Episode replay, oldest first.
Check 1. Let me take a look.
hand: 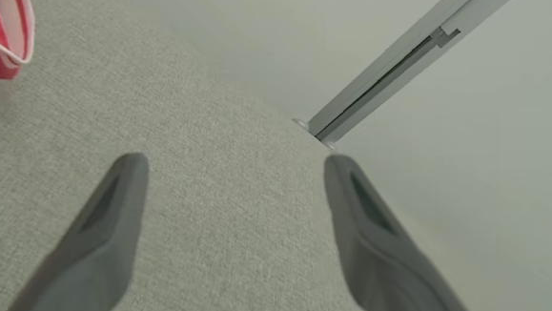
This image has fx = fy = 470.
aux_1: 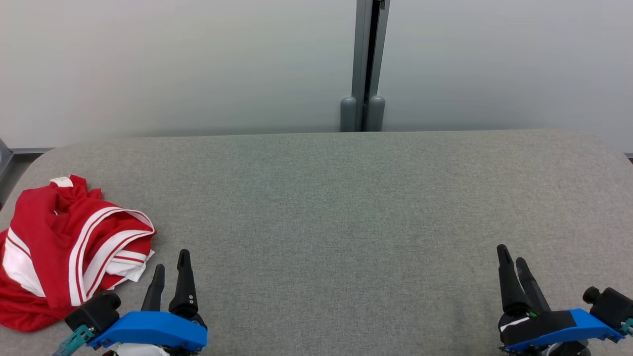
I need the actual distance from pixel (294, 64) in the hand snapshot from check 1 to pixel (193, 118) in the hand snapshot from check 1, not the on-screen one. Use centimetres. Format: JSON {"result_cm": 42.3}
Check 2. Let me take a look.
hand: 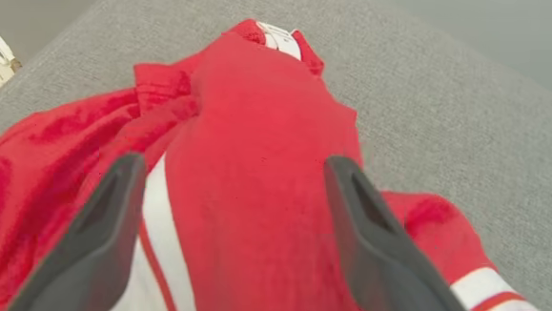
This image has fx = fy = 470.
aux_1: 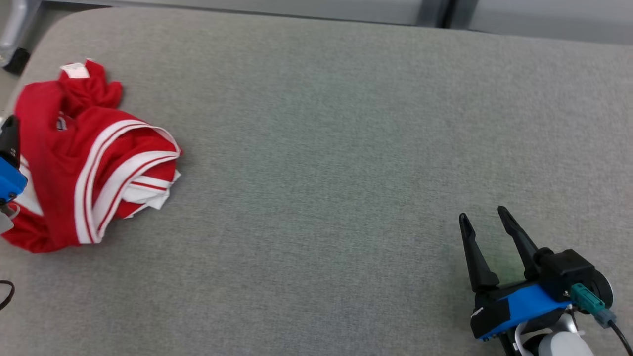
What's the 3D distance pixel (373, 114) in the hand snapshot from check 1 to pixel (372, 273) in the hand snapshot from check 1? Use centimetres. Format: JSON {"result_cm": 71.6}
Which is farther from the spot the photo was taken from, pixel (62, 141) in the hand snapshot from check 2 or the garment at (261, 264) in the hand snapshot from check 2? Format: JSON {"result": "pixel (62, 141) in the hand snapshot from check 2"}
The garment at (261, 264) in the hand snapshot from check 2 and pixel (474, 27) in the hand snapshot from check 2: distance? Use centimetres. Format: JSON {"result_cm": 60.6}
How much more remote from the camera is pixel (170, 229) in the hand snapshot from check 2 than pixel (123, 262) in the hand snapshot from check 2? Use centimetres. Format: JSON {"result_cm": 6.2}
